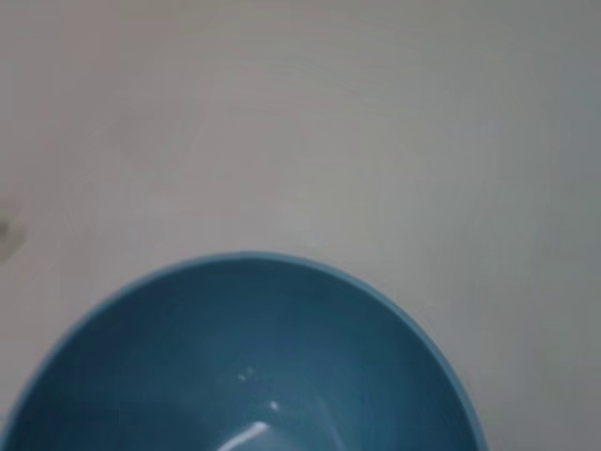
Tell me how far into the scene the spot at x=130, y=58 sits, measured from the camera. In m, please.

0.361 m

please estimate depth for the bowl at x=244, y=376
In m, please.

0.251 m

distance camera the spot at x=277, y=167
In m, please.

0.311 m

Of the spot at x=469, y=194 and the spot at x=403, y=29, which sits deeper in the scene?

the spot at x=403, y=29

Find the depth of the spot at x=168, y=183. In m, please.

0.307 m

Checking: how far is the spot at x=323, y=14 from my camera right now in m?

0.379 m

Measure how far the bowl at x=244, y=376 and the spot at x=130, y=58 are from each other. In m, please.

0.221 m

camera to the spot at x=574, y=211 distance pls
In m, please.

0.290 m

